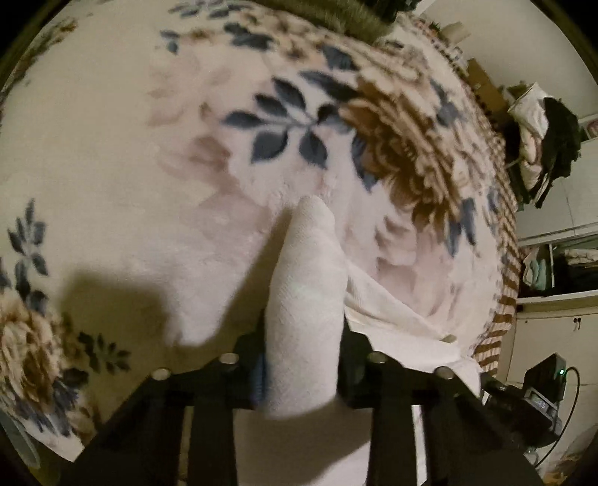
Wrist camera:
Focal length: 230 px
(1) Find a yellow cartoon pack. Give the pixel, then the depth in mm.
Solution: no yellow cartoon pack in view
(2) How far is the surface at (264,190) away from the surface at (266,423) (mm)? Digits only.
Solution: 113
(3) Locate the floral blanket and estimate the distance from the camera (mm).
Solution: (150,168), 96 millimetres
